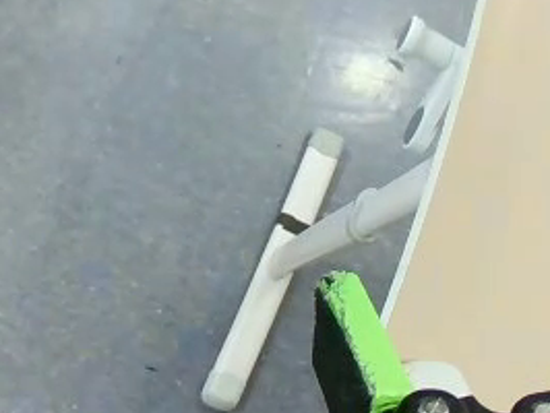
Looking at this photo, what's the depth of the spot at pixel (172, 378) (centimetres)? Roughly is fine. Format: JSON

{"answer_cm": 126}

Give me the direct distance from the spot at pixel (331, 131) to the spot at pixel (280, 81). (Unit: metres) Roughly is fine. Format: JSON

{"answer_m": 0.13}

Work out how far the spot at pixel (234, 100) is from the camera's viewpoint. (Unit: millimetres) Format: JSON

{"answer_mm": 1369}

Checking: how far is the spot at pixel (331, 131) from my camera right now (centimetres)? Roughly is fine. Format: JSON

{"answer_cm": 139}

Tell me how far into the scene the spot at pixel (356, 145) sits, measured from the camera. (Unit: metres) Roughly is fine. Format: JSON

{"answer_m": 1.40}

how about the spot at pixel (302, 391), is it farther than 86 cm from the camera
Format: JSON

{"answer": true}

